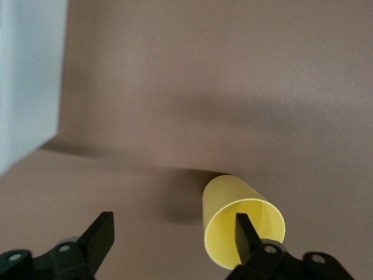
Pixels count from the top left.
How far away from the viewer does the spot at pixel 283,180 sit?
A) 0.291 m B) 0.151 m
A)
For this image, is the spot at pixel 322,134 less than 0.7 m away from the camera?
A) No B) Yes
B)
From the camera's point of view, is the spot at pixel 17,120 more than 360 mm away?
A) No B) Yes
A)
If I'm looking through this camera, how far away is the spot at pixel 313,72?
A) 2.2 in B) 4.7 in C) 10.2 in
C)
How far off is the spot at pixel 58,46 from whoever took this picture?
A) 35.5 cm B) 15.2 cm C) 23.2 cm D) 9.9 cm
C)
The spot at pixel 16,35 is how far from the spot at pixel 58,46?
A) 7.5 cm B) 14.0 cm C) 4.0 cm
C)
